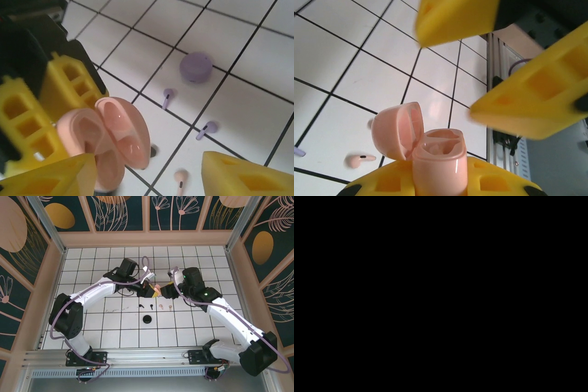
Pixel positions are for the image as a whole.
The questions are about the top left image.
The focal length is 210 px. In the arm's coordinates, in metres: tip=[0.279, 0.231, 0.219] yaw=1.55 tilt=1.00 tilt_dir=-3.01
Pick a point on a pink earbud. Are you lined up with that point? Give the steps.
Pink earbud: pixel (179, 182)
Spot straight below the gripper: (186, 189)
Gap right in the image ≈ -0.007 m
Gap up in the image ≈ 0.007 m
Image right, in the arm's axes = (cos(yaw), sin(yaw)) = (cos(1.55), sin(1.55)) = (0.021, 1.000)
Image up, in the arm's axes = (-sin(yaw), cos(yaw)) = (-1.000, 0.021)
Move = gap right × image right + gap up × image up = -0.007 × (0.021, 1.000) + 0.007 × (-1.000, 0.021) = (-0.007, -0.007) m
New position = tip + move = (0.279, 0.231) + (-0.007, -0.007) = (0.272, 0.224) m
Distance to move = √((-0.007)² + (-0.007)²) = 0.010 m
Lined up (within 0.02 m)? 0.010 < 0.02, so yes
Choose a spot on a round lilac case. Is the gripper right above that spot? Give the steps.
Round lilac case: pixel (196, 66)
Spot straight below the gripper: (186, 189)
Gap right in the image ≈ 0.035 m
Gap up in the image ≈ 0.163 m
Image right, in the arm's axes = (cos(yaw), sin(yaw)) = (cos(1.55), sin(1.55)) = (0.021, 1.000)
Image up, in the arm's axes = (-sin(yaw), cos(yaw)) = (-1.000, 0.021)
Move = gap right × image right + gap up × image up = 0.035 × (0.021, 1.000) + 0.163 × (-1.000, 0.021) = (-0.162, 0.038) m
New position = tip + move = (0.279, 0.231) + (-0.162, 0.038) = (0.117, 0.269) m
Distance to move = √((-0.162)² + 0.038²) = 0.166 m
Lined up (within 0.02 m)? 0.166 ≥ 0.02, so no
